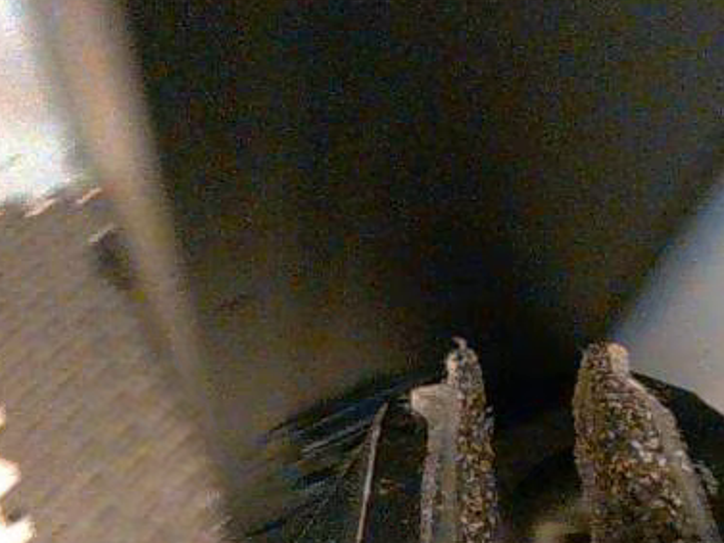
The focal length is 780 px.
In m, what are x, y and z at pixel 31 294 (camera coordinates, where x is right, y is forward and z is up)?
(-0.368, 0.918, -0.028)

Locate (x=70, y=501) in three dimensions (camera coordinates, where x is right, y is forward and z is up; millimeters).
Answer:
(-282, 775, -226)

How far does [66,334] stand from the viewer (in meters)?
0.88

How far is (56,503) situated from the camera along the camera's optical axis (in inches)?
30.50

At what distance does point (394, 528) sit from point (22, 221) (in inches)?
38.96

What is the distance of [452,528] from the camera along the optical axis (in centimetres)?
6.9

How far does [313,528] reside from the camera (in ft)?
0.24

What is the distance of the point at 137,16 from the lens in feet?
0.75

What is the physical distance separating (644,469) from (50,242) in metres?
0.96

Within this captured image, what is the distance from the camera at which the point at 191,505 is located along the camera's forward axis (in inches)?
30.02

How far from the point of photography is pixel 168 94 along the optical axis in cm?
25.8

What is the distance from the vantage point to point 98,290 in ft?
2.99

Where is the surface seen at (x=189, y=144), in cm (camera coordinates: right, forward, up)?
(-5.9, 28.1, 4.3)

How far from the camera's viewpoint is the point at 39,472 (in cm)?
79.6
